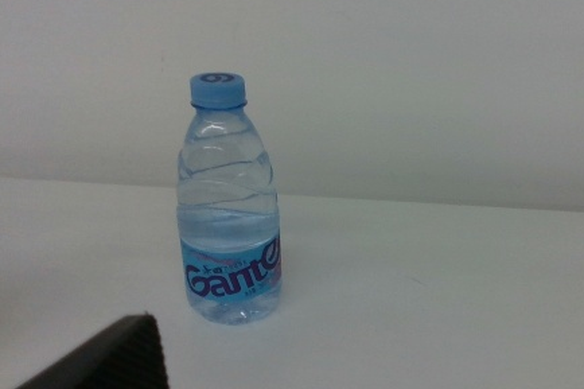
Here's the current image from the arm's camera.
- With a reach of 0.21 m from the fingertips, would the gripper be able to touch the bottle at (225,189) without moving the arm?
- No
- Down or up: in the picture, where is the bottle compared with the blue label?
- Up
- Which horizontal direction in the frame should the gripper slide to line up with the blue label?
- Left
